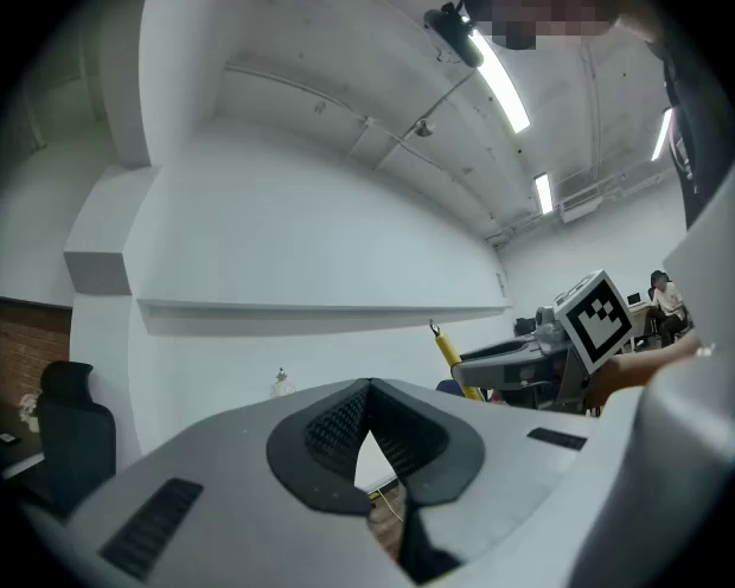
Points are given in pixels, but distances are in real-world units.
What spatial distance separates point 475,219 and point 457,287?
6.184ft

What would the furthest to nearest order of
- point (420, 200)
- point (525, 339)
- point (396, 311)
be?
point (420, 200), point (396, 311), point (525, 339)

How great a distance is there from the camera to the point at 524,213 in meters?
2.885

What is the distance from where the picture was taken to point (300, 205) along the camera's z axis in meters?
1.051

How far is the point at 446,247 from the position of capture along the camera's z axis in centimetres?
207.2

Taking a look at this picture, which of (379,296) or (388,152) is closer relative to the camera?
(379,296)

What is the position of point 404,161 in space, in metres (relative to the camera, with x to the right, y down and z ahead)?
(0.432, -1.535, 1.770)

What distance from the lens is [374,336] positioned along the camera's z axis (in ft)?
4.132

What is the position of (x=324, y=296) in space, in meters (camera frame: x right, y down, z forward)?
(-0.237, 0.016, 0.961)

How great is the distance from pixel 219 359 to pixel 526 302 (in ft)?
16.926

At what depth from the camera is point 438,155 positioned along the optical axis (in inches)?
71.78

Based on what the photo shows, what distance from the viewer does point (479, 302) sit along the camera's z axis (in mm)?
2185

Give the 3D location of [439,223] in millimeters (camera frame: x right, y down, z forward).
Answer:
(963, -950, 2213)

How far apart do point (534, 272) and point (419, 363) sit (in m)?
3.993

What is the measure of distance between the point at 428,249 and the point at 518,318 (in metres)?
3.402

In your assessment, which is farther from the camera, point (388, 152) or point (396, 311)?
point (388, 152)

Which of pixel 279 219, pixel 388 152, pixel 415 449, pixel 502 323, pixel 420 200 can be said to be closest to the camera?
pixel 415 449

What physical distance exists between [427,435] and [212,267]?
3.184 ft

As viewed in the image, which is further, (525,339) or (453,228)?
(453,228)

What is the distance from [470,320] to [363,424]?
2502 mm

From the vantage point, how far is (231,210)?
0.781 m

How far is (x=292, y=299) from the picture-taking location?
85.4 centimetres

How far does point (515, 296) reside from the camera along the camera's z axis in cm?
356.8
